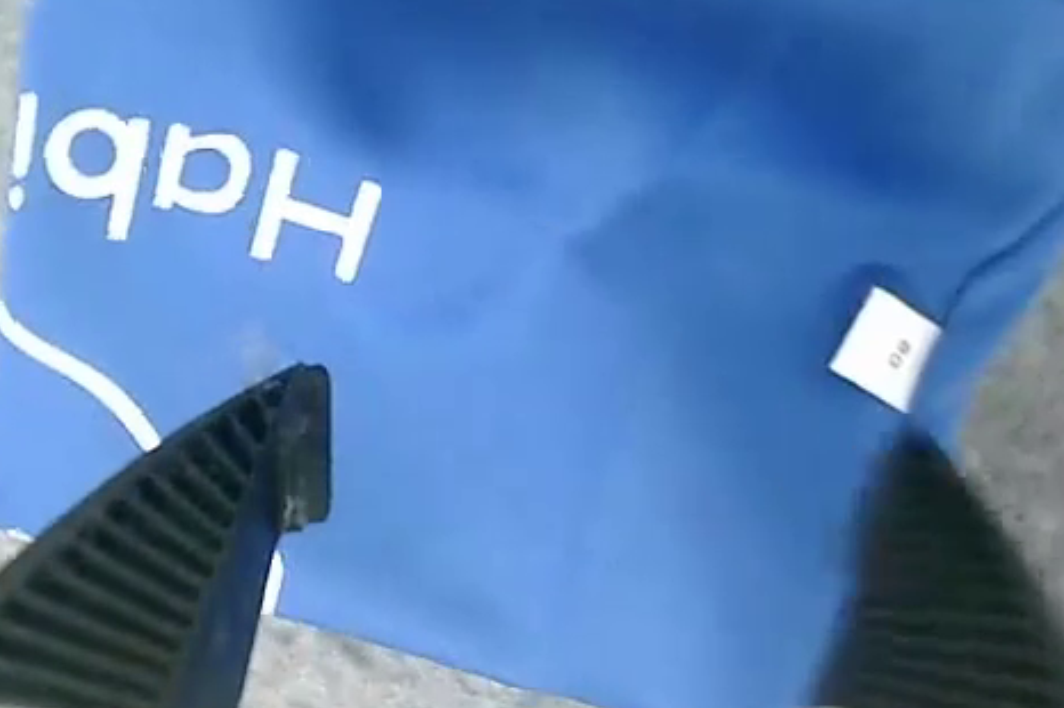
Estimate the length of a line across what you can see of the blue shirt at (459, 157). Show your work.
Physical size ≈ 17.3 cm
Edge pixels: (21, 85), (1057, 256)
Size in the image = sqrt((1057 - 21)^2 + (256 - 85)^2) = 1050 px
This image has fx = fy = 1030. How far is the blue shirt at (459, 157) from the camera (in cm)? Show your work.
Distance from the camera = focal length * physical size / size in the image = 1030 * 17.3 / 1050 = 17.0 cm
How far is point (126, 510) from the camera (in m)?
0.101
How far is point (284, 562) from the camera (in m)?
0.201
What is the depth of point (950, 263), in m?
0.171
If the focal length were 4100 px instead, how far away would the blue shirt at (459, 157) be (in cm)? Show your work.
Distance from the camera = focal length * physical size / size in the image = 4100 * 17.3 / 1050 = 67.6 cm
